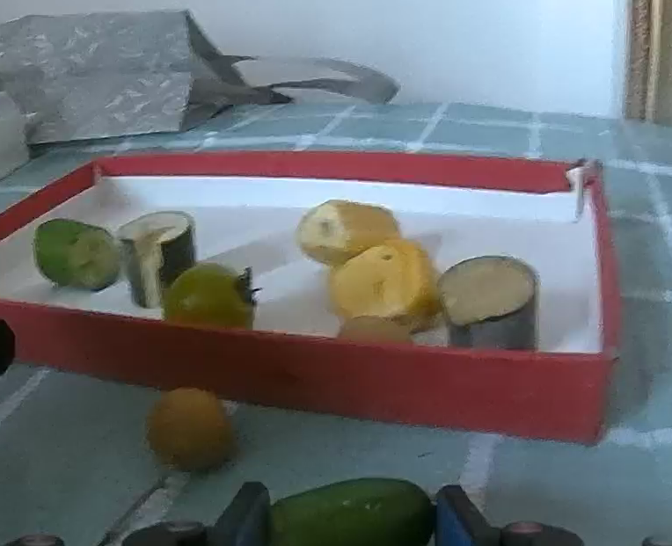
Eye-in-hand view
Point (x=470, y=149) is less than 24 cm from camera, true? Reply YES or NO.
=> NO.
the depth at point (x=90, y=532)? A rough figure will do. Tell me briefly.
=> The range from the camera to point (x=90, y=532) is 18 cm.
Which one is more distant from the lens: point (x=630, y=294) or point (x=266, y=221)? Tell me briefly.
=> Comparing how far point (x=630, y=294) and point (x=266, y=221) are from the camera, the farther is point (x=266, y=221).
